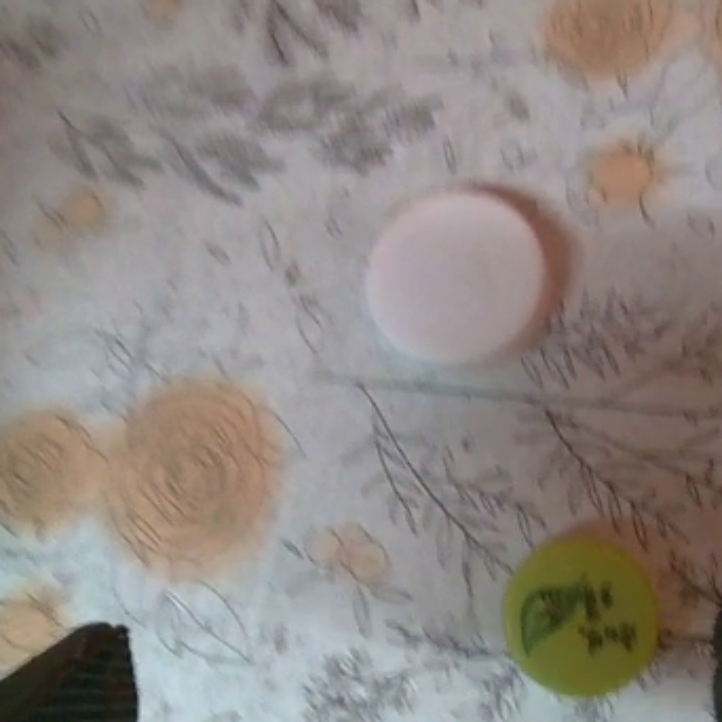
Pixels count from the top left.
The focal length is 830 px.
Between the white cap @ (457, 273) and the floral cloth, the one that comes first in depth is the white cap.
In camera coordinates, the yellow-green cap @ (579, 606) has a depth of 155 mm.
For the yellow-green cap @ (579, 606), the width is 28 mm.
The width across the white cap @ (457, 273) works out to 39 mm.
